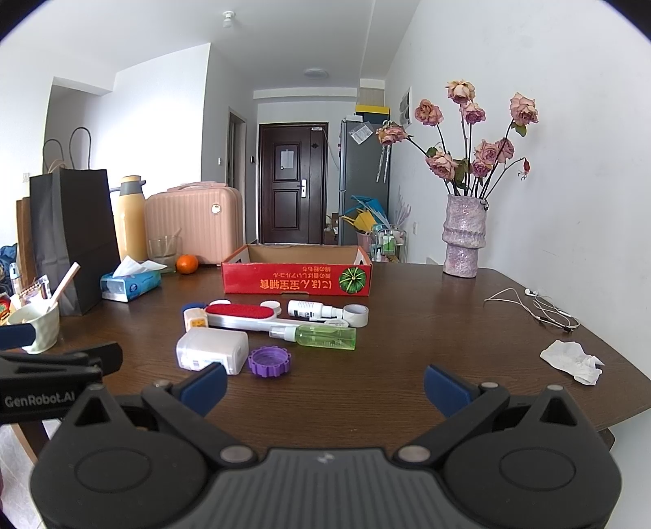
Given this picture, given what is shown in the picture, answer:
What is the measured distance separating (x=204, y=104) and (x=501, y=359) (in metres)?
3.455

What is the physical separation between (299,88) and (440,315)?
5004 mm

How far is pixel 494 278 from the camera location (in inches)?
34.69

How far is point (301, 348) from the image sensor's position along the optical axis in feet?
1.493

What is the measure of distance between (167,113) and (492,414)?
12.124 feet

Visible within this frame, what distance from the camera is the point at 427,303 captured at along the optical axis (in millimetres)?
649

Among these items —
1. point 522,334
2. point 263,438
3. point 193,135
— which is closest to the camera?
point 263,438

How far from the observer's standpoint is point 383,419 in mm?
310

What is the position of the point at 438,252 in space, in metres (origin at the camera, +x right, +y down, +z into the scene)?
(0.661, -0.248, 1.701)

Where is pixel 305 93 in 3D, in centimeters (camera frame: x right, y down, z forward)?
(-34.6, -329.7, 418.6)

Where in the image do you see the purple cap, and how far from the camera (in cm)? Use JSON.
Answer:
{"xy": [269, 361], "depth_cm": 39.1}

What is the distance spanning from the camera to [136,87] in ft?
7.940

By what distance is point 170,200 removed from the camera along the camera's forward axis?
2.660ft

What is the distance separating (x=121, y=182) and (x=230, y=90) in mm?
3351

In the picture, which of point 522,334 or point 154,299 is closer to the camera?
point 522,334

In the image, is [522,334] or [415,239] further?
[415,239]

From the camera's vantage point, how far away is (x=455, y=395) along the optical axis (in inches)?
3.89

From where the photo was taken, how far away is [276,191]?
5.058 metres
